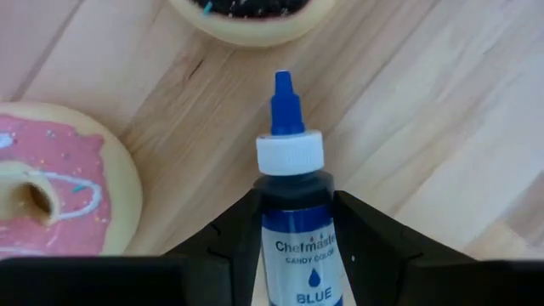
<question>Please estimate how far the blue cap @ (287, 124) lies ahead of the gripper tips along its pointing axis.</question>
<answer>0.7 centimeters.</answer>
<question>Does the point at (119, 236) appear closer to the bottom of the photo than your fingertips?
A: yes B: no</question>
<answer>A: yes</answer>
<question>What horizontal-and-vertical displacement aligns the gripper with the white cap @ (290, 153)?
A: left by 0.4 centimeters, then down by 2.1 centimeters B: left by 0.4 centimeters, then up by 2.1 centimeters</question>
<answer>B: left by 0.4 centimeters, then up by 2.1 centimeters</answer>
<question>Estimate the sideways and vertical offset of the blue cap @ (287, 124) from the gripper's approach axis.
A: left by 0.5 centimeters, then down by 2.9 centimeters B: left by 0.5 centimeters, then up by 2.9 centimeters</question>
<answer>B: left by 0.5 centimeters, then up by 2.9 centimeters</answer>
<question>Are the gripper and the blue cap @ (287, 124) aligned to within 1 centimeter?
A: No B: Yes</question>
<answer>A: No</answer>
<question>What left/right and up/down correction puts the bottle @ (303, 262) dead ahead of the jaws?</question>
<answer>Right by 0.1 centimeters, then down by 1.6 centimeters.</answer>
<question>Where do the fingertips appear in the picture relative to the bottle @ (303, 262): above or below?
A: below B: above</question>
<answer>B: above</answer>
